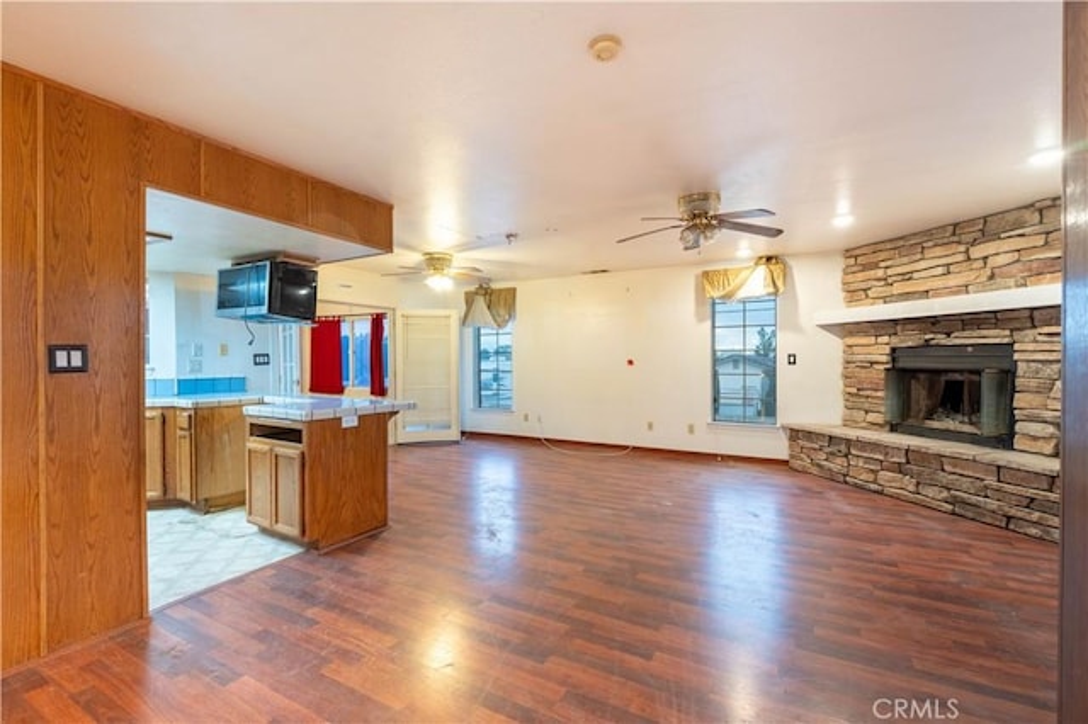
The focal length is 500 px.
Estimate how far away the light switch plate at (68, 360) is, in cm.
214.6
